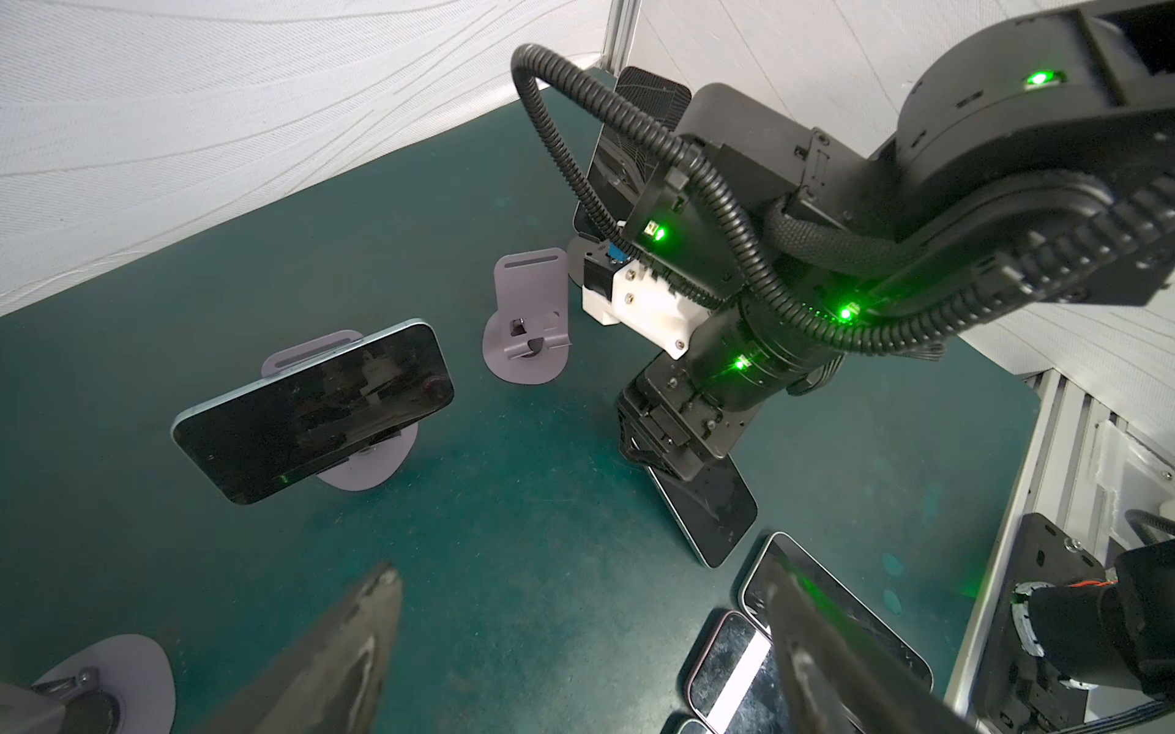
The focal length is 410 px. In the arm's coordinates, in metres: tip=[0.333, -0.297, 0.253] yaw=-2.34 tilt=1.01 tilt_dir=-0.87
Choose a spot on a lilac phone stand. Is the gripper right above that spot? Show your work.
Lilac phone stand: at (524, 340)
Where the gripper would land: (525, 607)
Offset right in the picture ≈ -0.013 m
Offset up in the picture ≈ 0.183 m
Picture right, in the arm's axes = (cos(yaw), sin(yaw)) = (cos(-2.34), sin(-2.34)) = (-0.696, -0.718)
Picture up, in the arm's axes = (-sin(yaw), cos(yaw)) = (0.718, -0.696)
Move = offset right × picture right + offset up × picture up = -0.013 × (-0.696, -0.718) + 0.183 × (0.718, -0.696) = (0.140, -0.118) m
Target = tip + move = (0.333, -0.297) + (0.140, -0.118) = (0.473, -0.415) m
Length of the move = √(0.140² + (-0.118)²) = 0.183 m
Lined up (within 0.02 m)? 0.183 ≥ 0.02, so no
